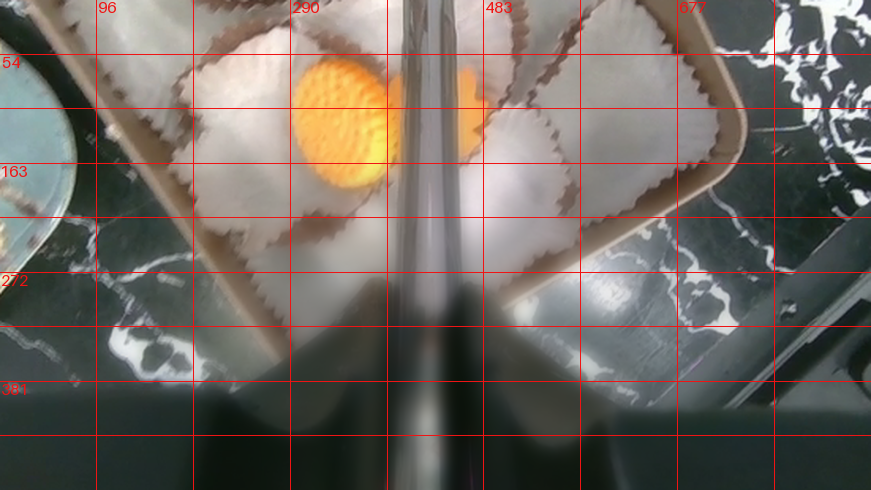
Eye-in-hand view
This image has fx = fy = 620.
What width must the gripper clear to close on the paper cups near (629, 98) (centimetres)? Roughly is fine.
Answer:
approximately 6 centimeters
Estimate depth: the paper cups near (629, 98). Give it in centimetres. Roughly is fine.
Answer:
approximately 25 centimeters
